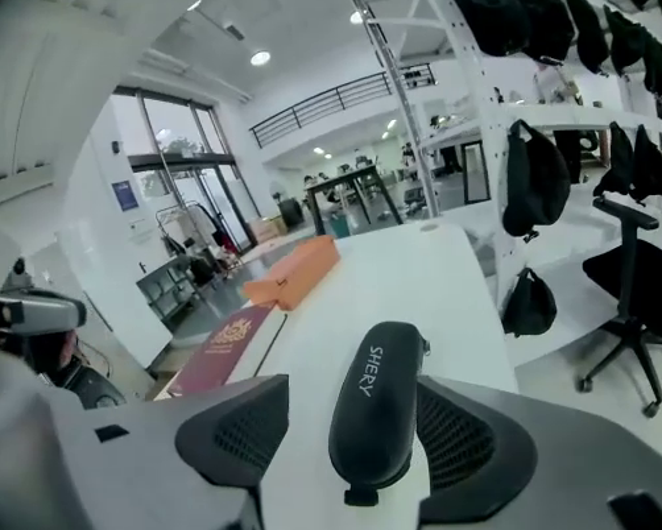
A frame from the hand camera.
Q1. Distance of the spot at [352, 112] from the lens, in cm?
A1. The camera is 447.4 cm from the spot at [352, 112].

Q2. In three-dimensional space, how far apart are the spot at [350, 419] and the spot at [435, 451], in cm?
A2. About 7.6 cm.

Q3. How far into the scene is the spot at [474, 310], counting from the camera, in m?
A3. It's 0.222 m away.

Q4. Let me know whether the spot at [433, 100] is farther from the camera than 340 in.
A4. no

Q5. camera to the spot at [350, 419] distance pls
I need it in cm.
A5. Around 12.0 cm.

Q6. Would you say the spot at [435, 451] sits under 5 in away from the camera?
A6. yes

